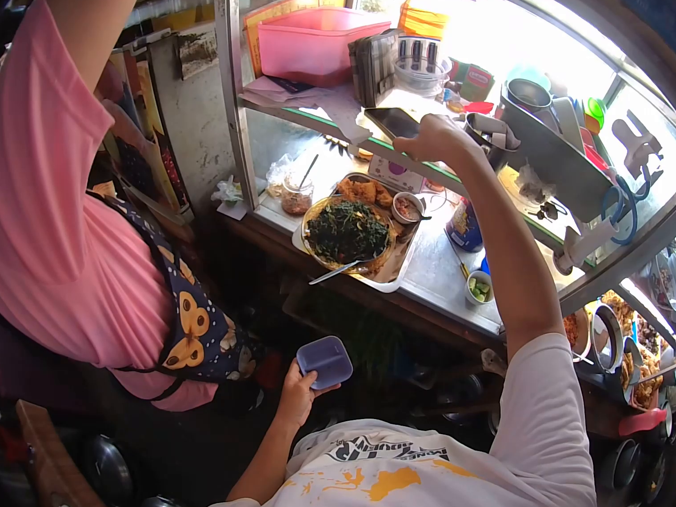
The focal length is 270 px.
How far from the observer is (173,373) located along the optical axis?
0.402m

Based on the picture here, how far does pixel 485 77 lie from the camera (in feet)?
1.537

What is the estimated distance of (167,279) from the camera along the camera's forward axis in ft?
1.203

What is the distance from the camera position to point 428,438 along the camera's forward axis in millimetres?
377

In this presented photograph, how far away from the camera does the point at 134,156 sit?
56.6cm

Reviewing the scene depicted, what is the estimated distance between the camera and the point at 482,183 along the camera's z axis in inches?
9.80

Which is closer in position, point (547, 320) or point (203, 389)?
point (547, 320)

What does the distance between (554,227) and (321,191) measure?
586mm

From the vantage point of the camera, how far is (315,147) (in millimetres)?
886

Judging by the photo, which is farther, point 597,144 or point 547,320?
point 597,144

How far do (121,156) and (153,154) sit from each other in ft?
0.856

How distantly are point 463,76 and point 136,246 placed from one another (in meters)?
0.743

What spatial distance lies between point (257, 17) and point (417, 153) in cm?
40.8

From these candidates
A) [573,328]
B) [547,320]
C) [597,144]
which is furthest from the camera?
[573,328]

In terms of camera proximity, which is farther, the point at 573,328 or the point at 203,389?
the point at 573,328

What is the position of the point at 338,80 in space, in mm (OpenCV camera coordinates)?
(-2, -317, 430)

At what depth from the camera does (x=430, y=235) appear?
0.749m

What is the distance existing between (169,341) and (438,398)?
45.90 inches

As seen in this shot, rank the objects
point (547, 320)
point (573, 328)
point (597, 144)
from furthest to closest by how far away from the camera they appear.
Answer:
point (573, 328)
point (597, 144)
point (547, 320)

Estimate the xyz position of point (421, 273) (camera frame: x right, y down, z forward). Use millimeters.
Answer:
(216, 52, 686)

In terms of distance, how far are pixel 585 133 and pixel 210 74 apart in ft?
2.965

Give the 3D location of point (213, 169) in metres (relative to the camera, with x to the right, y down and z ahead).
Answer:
(-0.385, -0.254, 0.752)

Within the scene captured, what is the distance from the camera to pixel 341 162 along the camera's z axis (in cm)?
86.1
